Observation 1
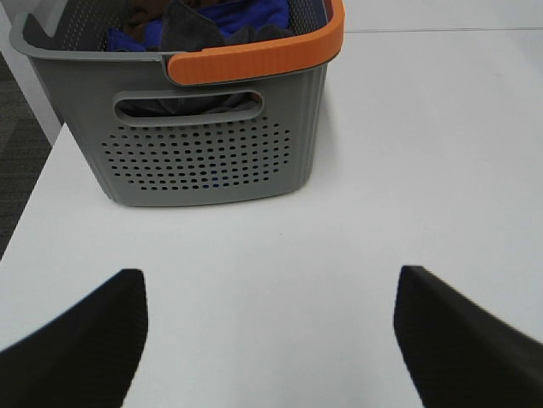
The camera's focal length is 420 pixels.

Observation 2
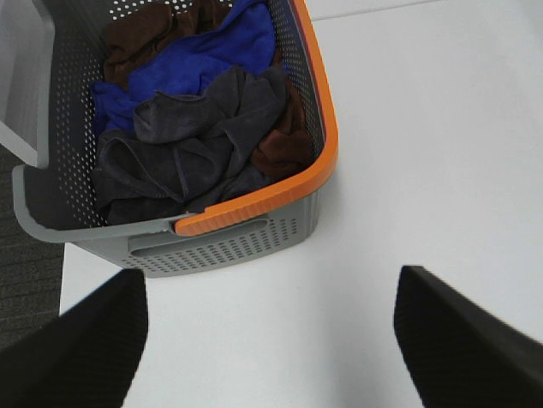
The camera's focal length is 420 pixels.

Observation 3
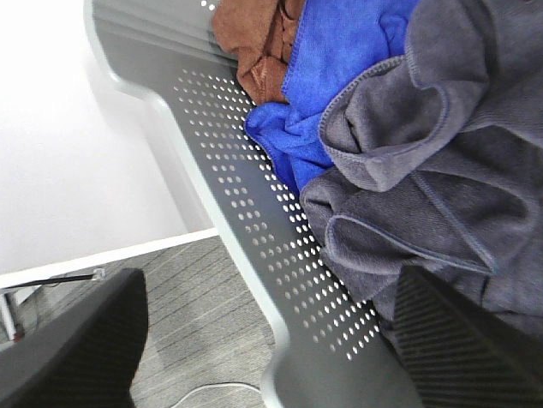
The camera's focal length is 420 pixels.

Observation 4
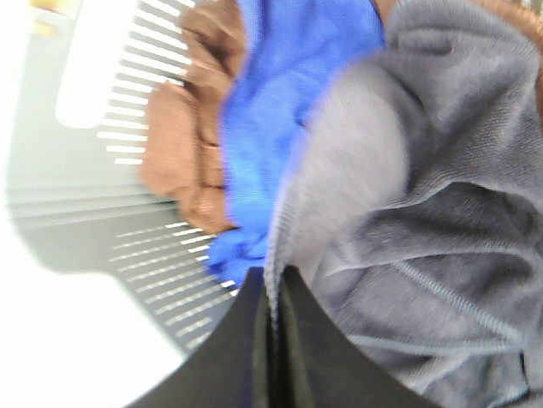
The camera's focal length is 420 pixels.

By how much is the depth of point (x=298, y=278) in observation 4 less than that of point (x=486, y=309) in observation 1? 0.275 m
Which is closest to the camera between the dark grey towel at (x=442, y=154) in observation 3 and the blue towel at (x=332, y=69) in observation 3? the dark grey towel
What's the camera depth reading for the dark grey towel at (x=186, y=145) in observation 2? 0.463 m
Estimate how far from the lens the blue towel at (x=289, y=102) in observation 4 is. 0.306 m
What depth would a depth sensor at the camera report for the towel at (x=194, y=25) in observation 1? 0.436 m
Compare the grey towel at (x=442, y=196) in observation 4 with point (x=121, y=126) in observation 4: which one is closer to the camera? the grey towel at (x=442, y=196) in observation 4
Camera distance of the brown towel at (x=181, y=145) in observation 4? 0.334 m
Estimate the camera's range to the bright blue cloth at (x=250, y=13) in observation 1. 0.566 m
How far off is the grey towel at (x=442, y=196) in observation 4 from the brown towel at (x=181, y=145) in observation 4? 0.199 m
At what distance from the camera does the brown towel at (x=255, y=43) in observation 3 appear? 0.356 m
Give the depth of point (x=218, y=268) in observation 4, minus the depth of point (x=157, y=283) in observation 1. -0.070 m
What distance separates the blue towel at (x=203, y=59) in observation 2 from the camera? 0.549 m
